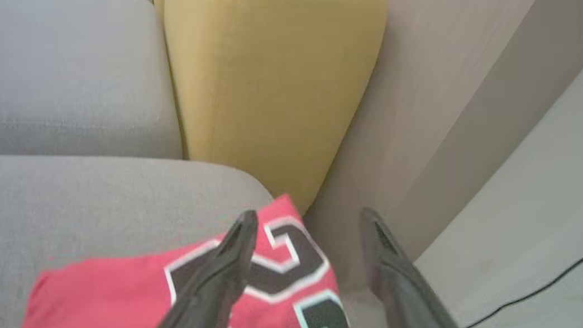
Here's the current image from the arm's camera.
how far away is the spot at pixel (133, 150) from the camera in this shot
483 mm.
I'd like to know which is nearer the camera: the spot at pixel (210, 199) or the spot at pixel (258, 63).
The spot at pixel (210, 199).
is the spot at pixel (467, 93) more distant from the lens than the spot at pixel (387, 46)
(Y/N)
N.
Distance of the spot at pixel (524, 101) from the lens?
391 mm.
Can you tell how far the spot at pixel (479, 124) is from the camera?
404 mm.
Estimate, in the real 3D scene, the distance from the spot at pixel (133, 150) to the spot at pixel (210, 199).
211 mm.
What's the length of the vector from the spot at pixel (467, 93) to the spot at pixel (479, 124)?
64 mm.
